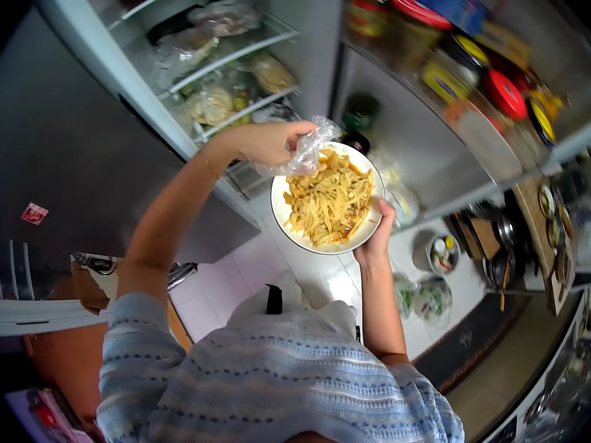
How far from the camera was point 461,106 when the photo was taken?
0.671ft

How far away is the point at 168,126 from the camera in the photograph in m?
0.415

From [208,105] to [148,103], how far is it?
1.243ft

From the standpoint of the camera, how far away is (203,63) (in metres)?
0.475

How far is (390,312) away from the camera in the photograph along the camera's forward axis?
0.363 metres

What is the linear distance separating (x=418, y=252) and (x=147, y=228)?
1504 millimetres

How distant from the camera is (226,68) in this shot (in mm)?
726

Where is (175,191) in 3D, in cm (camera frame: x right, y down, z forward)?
(-15.3, -3.8, 25.8)

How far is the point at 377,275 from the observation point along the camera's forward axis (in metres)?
0.368

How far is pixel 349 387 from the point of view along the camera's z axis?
0.619 ft

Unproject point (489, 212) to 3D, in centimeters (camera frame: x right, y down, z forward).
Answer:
(104.5, -5.3, 88.6)

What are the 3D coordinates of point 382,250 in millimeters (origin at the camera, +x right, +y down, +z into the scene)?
(143, 48, 354)

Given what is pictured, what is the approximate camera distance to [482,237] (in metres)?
1.013

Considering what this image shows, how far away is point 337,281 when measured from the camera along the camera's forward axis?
134.4 centimetres

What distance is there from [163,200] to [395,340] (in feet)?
1.463

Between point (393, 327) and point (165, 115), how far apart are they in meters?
0.629

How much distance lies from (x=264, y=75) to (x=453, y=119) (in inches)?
27.67
